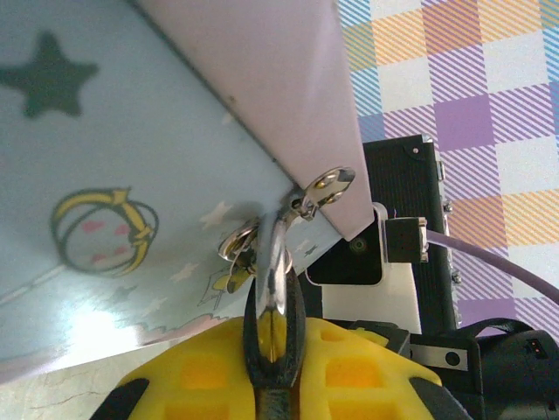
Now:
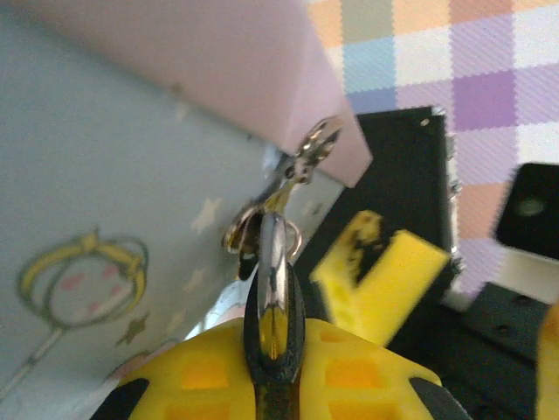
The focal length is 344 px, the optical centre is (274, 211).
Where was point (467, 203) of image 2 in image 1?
[457, 215]
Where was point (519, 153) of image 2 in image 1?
[500, 169]
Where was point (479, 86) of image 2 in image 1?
[459, 109]
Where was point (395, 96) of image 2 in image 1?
[382, 121]
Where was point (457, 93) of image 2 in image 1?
[438, 116]
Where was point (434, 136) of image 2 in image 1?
[425, 162]
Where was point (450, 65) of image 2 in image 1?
[430, 91]
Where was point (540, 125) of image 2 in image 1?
[516, 142]
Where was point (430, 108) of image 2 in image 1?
[420, 136]
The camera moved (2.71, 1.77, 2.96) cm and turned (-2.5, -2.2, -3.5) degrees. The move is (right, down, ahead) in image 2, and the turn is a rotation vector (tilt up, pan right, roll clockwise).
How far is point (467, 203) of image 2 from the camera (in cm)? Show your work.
In image 1: (457, 215)
Lens distortion: small
Without the rotation = (457, 215) rotated by (2.5, 2.2, 3.5) degrees = (474, 212)
Shift in y = 212 - 203 = 9 px, too small to triangulate
Estimated depth ≈ 55.2 cm
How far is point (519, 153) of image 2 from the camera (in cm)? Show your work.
In image 1: (500, 169)
Lens distortion: small
Without the rotation = (500, 169) rotated by (2.5, 2.2, 3.5) degrees = (523, 167)
Shift in y = 167 - 153 = 14 px
Pixels from centre = 167 - 211 = -44 px
Depth = (focal length · move down - pixels from centre · move ahead) / shift = (344 · 1.77 - (-44) · 2.96) / 14 = (608.88 - (-130.24)) / 14 = 739.12 / 14 = 52.8 cm
